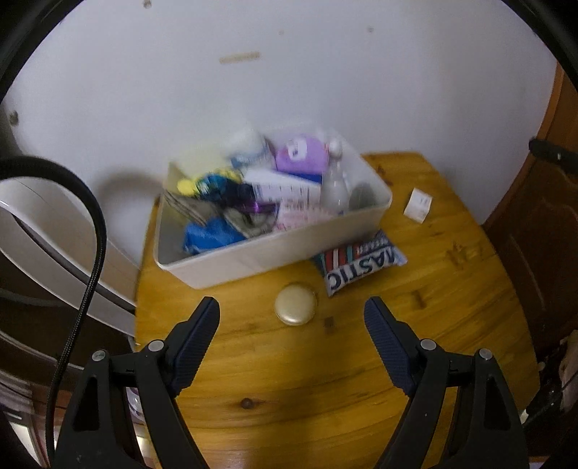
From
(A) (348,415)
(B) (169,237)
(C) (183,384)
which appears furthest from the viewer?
(B) (169,237)

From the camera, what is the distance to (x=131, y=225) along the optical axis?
16.83 inches

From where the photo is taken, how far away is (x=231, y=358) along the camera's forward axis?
0.792 ft

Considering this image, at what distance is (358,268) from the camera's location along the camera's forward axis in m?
0.276

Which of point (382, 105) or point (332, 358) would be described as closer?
point (332, 358)

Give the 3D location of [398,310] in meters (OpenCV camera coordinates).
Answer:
(0.146, 0.093, 0.260)

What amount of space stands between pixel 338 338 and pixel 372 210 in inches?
6.34

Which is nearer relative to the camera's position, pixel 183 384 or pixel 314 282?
pixel 183 384

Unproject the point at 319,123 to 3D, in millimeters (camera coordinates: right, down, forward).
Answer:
(58, -221, 373)

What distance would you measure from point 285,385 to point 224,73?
0.444 m

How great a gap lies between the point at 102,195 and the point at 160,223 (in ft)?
0.825

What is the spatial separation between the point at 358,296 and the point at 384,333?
0.201 metres

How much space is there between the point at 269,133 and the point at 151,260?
1.002ft

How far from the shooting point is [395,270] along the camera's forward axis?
0.958ft

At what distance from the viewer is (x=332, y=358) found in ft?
0.777

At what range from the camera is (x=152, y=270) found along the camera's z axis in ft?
1.028

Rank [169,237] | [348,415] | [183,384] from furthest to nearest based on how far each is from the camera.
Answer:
[169,237] → [348,415] → [183,384]

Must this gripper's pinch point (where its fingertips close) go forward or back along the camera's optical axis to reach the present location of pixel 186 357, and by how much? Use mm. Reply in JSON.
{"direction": "back", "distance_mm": 61}

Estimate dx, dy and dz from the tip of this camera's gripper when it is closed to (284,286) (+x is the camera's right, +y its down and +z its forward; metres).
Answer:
(-0.006, 0.026, 0.162)

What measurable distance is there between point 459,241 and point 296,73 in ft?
1.310

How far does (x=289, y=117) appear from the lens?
35.3cm

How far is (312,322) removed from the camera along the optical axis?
263 millimetres

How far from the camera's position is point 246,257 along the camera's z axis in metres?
0.254

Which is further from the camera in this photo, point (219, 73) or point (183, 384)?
point (219, 73)

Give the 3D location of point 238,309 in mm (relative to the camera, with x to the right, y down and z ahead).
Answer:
(-66, 91, 278)

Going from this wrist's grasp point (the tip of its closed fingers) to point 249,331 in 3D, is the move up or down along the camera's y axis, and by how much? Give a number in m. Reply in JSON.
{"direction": "down", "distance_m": 0.080}

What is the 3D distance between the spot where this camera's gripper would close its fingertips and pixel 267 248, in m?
0.128
